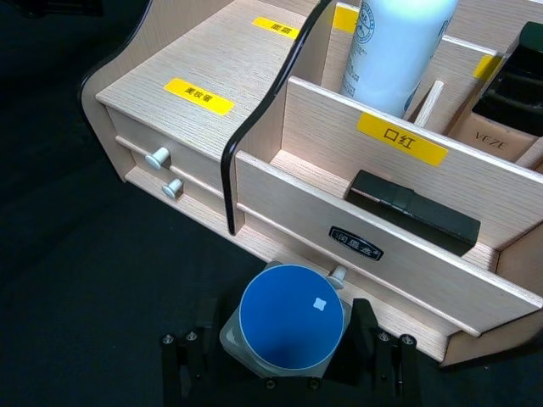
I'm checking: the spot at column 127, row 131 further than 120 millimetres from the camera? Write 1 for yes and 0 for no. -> 1
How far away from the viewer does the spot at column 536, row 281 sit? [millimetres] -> The camera depth at the spot at column 536, row 281 is 154 millimetres.
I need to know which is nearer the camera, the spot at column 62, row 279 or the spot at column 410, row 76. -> Of the spot at column 62, row 279 and the spot at column 410, row 76, the one in front from the camera's view is the spot at column 410, row 76.
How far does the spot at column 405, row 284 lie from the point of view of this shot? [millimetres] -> The estimated depth of the spot at column 405, row 284 from the camera is 182 millimetres.
